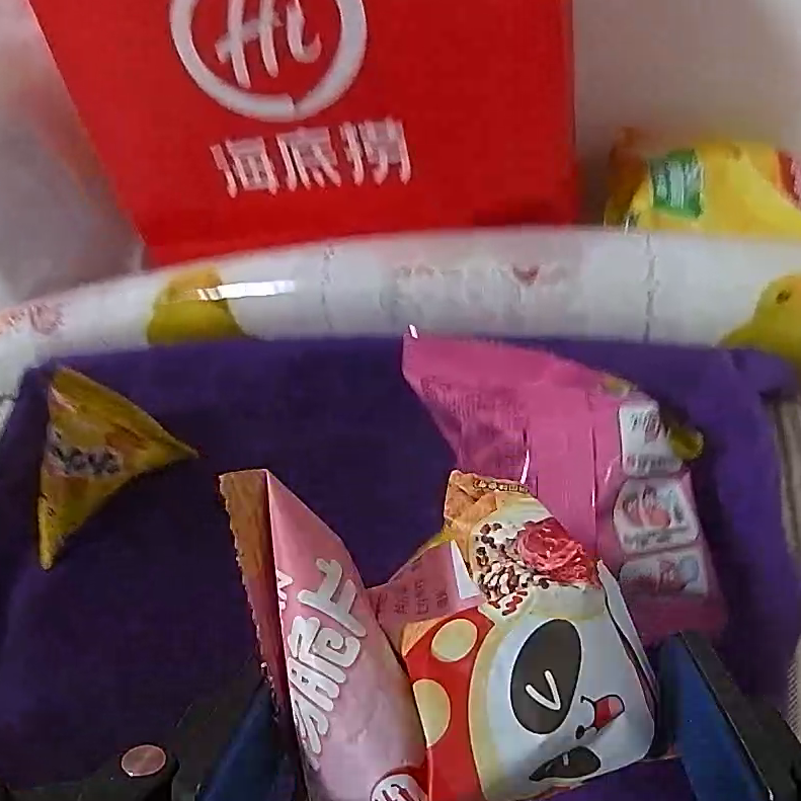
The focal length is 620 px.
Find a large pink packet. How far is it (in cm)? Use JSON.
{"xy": [593, 448], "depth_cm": 16.4}
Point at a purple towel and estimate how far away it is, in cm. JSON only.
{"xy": [14, 671], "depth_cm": 19.7}
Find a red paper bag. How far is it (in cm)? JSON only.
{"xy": [301, 4], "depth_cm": 17.4}
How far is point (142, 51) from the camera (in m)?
0.187
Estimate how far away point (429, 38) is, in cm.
18.5
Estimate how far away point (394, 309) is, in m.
0.227
